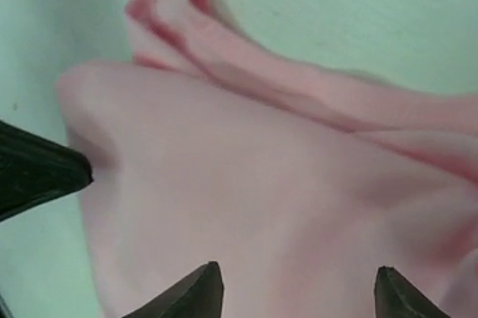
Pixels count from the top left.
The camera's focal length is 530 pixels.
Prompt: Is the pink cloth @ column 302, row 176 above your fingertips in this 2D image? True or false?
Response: true

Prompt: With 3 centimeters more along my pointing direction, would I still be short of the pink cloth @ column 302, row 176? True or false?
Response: true

